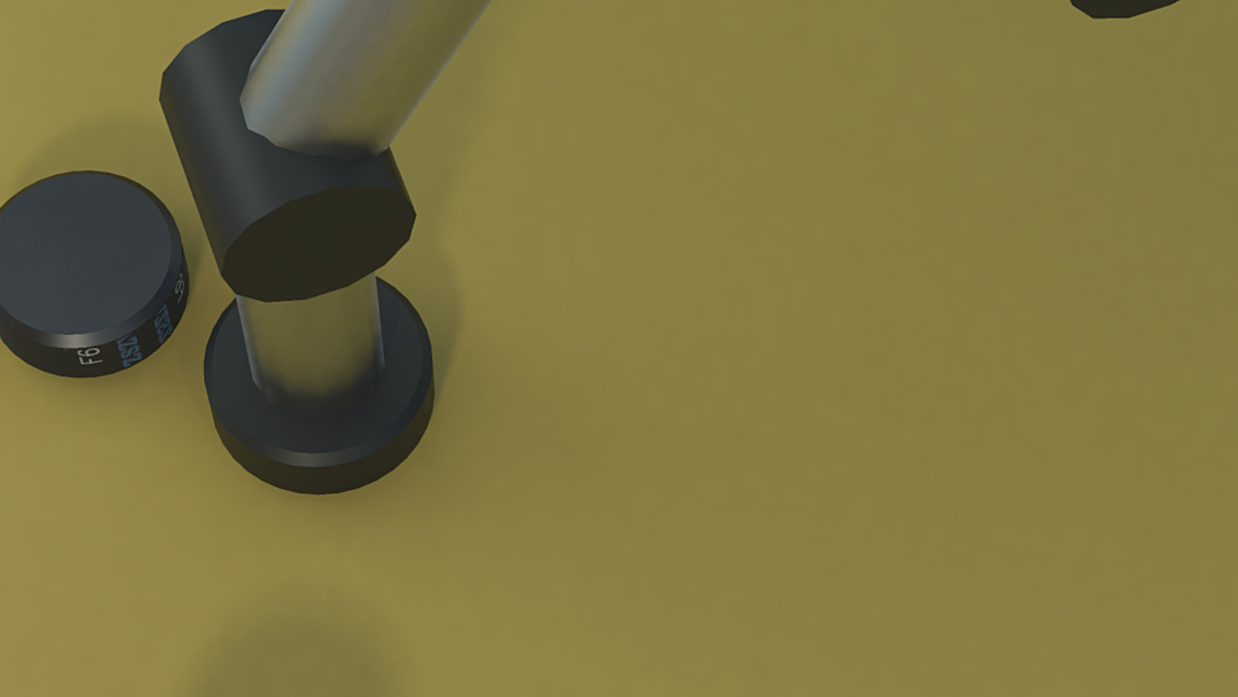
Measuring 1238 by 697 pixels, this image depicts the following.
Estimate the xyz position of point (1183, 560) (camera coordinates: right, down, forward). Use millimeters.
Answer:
(232, 87, 1086)

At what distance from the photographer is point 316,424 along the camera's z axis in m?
1.064

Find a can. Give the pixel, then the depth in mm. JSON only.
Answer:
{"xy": [89, 274], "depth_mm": 1092}

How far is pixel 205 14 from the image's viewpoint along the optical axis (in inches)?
47.08

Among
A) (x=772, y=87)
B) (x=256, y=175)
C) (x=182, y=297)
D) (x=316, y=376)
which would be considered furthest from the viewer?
(x=772, y=87)

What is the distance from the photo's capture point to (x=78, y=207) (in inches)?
43.58

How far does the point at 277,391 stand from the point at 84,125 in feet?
0.625

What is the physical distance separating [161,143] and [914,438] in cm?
35.4

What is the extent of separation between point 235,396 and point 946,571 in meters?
0.298

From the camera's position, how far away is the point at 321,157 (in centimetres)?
89.9

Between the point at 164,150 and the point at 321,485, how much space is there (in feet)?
0.605

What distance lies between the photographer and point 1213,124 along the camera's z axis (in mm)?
1185

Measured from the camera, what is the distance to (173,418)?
1102 millimetres

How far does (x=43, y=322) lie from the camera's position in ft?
3.547

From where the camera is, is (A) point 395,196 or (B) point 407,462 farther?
(B) point 407,462

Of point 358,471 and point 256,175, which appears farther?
point 358,471

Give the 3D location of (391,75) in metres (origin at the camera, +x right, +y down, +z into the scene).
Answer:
(-0.075, -0.090, 0.871)

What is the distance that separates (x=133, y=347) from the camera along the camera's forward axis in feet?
3.595
